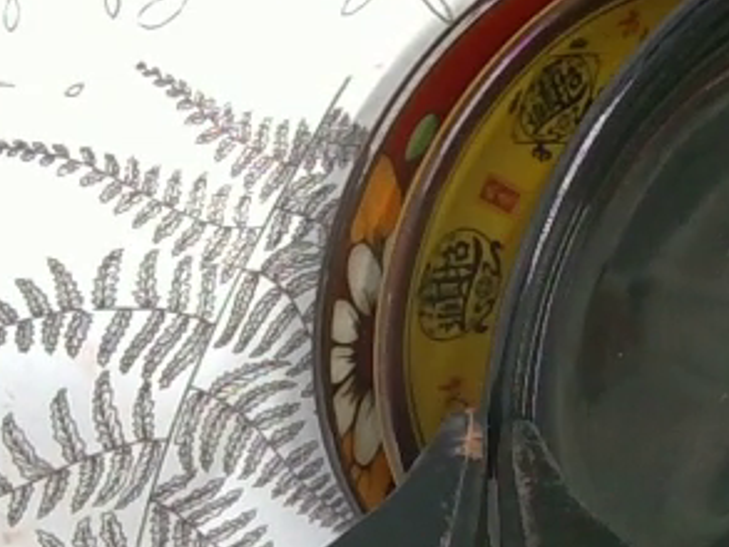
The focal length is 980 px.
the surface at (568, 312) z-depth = 15.6 centimeters.
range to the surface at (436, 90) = 17.6 centimeters.
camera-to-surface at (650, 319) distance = 17.3 centimeters.
